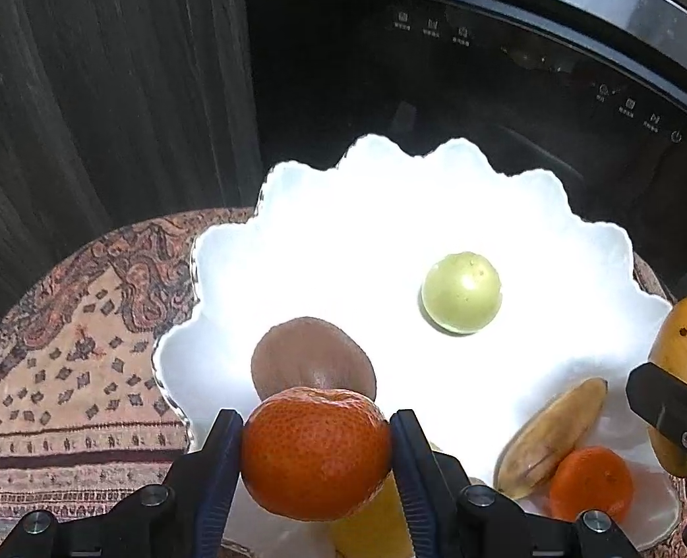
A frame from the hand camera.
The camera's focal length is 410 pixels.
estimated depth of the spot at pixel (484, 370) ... 0.230 m
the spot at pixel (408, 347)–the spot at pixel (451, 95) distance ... 0.263 m
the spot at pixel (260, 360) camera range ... 0.181 m
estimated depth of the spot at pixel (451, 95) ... 0.361 m
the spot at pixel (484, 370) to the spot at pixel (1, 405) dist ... 0.318 m
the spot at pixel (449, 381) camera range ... 0.226 m
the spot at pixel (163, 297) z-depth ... 0.252 m
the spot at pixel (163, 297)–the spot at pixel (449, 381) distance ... 0.190 m
